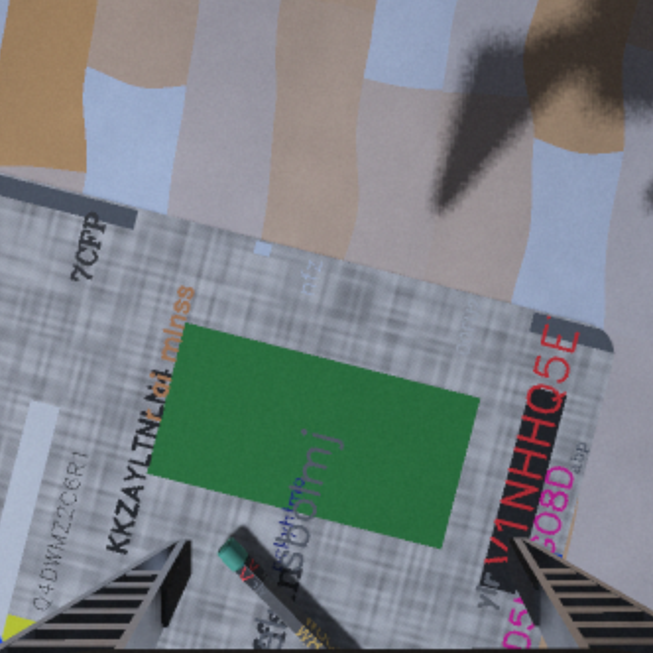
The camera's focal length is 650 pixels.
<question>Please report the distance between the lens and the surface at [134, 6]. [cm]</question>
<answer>26.6 cm</answer>
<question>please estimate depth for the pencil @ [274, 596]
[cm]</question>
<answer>28.7 cm</answer>
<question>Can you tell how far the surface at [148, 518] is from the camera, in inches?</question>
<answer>11.5 in</answer>
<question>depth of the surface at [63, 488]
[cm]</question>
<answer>29.2 cm</answer>
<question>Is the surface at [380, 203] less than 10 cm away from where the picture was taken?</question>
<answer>no</answer>
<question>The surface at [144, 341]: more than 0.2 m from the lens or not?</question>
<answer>yes</answer>
